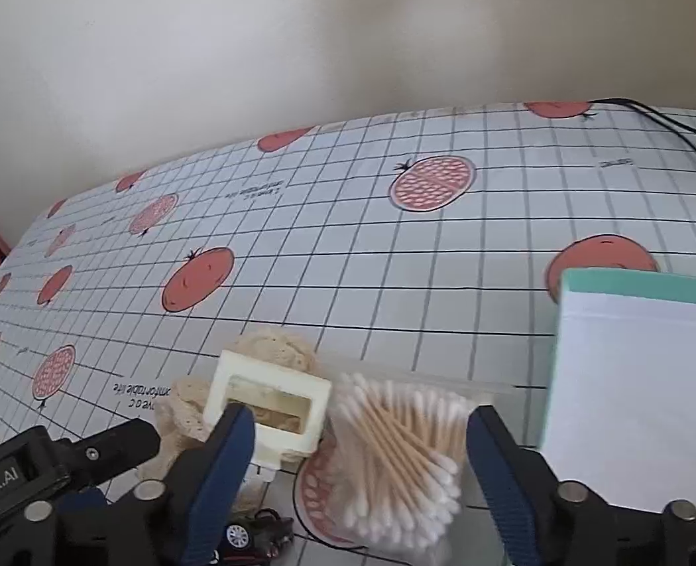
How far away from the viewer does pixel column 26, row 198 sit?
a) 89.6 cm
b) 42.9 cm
a

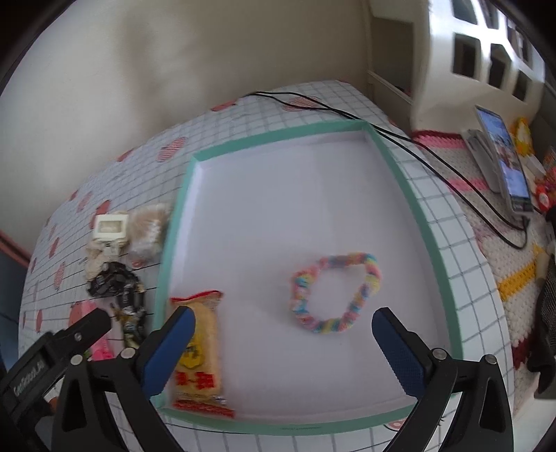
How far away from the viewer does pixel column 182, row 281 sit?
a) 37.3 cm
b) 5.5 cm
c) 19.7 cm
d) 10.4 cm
c

